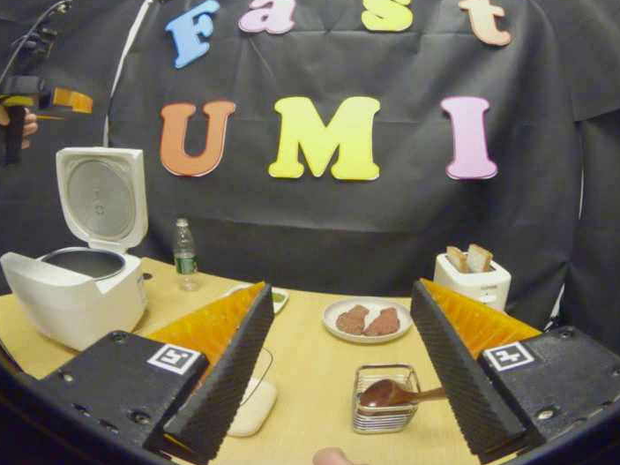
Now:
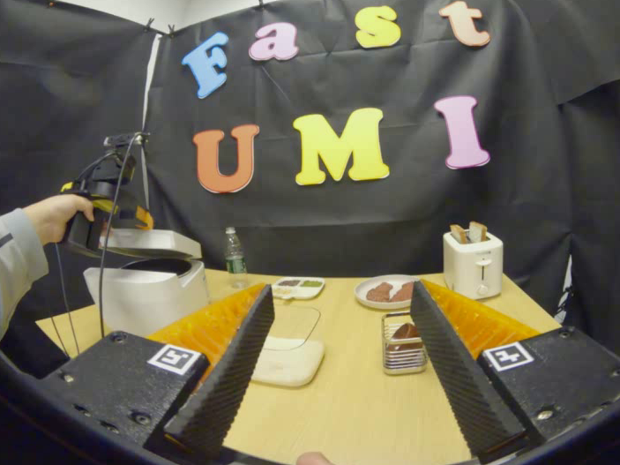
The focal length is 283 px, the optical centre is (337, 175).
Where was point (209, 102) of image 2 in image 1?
[186, 73]
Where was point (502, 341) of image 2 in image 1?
on the gripper
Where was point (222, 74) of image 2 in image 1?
[205, 43]
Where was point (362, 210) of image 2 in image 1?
[343, 214]
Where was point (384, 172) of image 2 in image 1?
[373, 173]
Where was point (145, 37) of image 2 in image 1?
[134, 0]
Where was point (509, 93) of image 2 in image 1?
[524, 102]
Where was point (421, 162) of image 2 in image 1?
[417, 167]
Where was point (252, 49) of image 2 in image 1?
[243, 20]
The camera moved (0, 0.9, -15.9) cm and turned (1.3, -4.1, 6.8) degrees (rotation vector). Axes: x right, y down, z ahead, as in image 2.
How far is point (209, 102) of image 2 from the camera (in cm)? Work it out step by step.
Match in image 1: (186, 73)
Lens distortion: too large to triangulate
Estimated depth: about 114.4 cm
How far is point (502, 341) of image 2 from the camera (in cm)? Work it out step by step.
Match in image 1: it moves with the camera, so can't triangulate
Estimated depth: about 7.8 cm
